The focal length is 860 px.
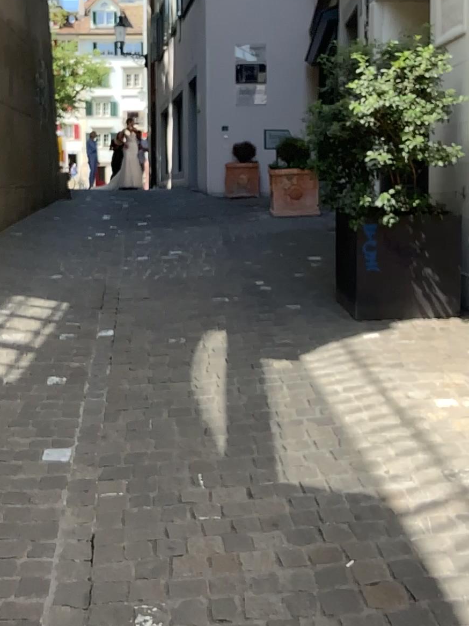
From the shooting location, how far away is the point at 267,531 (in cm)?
271

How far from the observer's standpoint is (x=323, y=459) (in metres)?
3.18

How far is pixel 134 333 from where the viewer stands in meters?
4.93

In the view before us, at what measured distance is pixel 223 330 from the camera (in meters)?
4.97

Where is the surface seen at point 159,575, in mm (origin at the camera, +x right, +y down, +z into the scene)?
(-214, 736, 2499)

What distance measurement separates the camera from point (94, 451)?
3322 millimetres

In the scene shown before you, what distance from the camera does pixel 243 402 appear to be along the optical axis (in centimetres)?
378

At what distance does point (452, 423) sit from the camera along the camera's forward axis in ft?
11.3

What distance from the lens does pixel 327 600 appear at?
2.37m

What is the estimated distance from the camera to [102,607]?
2.36 meters
